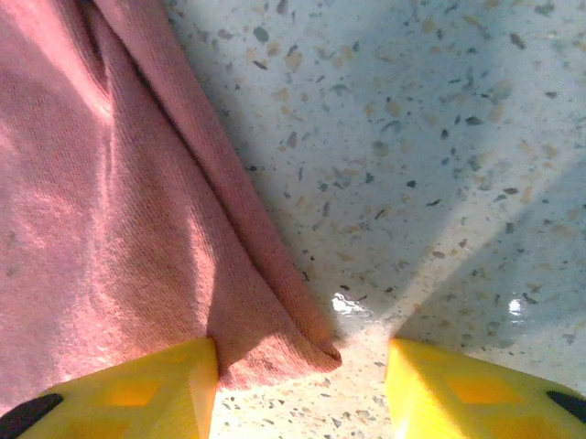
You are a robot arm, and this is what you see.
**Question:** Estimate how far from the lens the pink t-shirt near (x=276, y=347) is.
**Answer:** Its depth is about 9.2 cm.

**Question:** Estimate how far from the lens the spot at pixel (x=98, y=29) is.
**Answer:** Its depth is about 8.0 cm.

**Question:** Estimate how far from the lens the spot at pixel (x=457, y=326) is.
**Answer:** Its depth is about 8.4 cm.

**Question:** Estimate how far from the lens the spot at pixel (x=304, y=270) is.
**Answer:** Its depth is about 9.0 cm.

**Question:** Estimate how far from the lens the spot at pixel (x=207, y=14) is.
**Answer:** Its depth is about 7.4 cm.

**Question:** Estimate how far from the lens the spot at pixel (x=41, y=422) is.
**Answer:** Its depth is about 5.7 cm.

